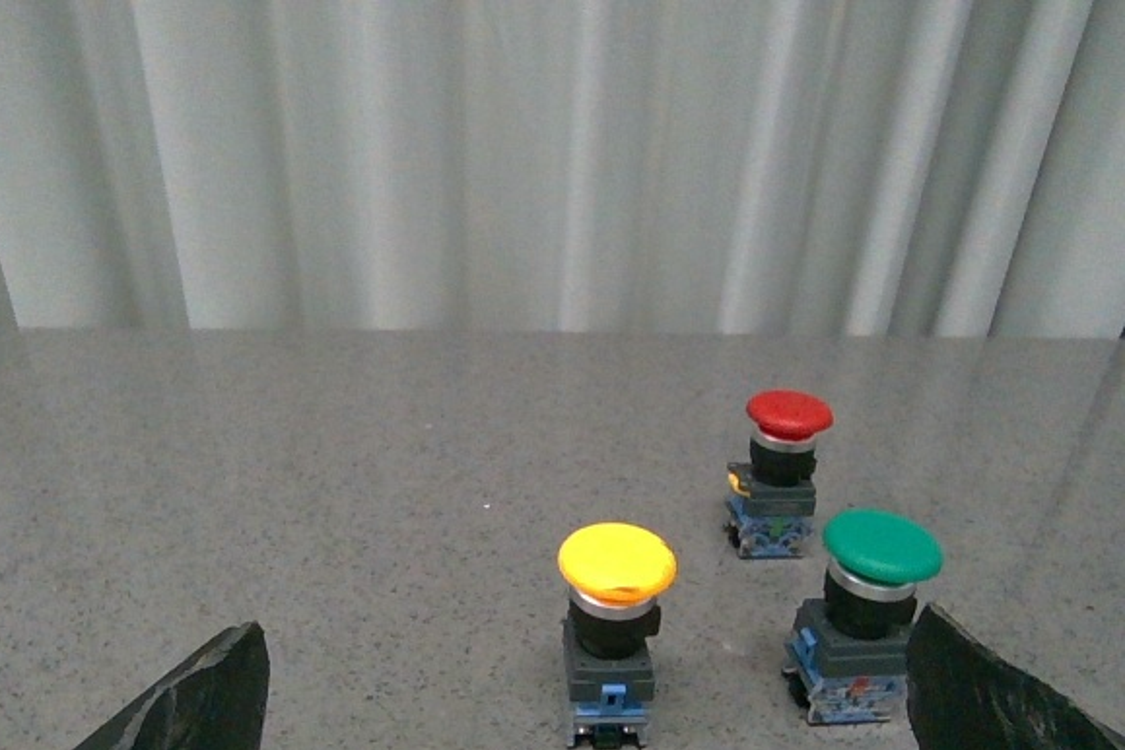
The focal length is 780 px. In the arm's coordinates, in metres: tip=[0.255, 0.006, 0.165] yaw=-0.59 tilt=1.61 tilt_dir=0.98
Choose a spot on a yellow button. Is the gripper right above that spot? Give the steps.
Yellow button: at (613, 624)
Where the gripper would land: below the image
Gap right in the image ≈ 0.027 m
Gap up in the image ≈ 0.121 m
Image right, in the arm's axes = (cos(yaw), sin(yaw)) = (cos(-0.59), sin(-0.59)) = (0.831, -0.556)
Image up, in the arm's axes = (-sin(yaw), cos(yaw)) = (0.556, 0.831)
Move = gap right × image right + gap up × image up = 0.027 × (0.831, -0.556) + 0.121 × (0.556, 0.831) = (0.090, 0.086) m
Target = tip + move = (0.255, 0.006) + (0.090, 0.086) = (0.345, 0.092) m
Length of the move = √(0.090² + 0.086²) = 0.124 m
Lined up (within 0.02 m)? 0.124 ≥ 0.02, so no
